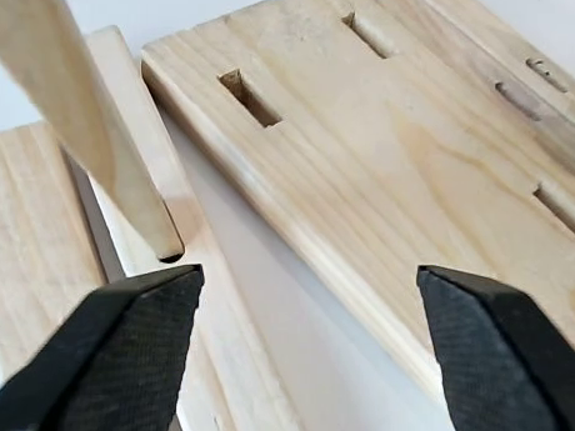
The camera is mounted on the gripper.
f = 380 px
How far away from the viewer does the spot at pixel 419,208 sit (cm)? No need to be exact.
Approx. 17 centimeters

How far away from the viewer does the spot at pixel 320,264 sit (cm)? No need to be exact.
Approx. 16 centimeters

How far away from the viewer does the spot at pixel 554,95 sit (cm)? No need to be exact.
Approx. 23 centimeters

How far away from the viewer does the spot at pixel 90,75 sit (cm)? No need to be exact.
Approx. 9 centimeters

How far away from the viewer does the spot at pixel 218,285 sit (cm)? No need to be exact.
Approx. 14 centimeters

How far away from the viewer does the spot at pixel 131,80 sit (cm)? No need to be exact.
Approx. 18 centimeters

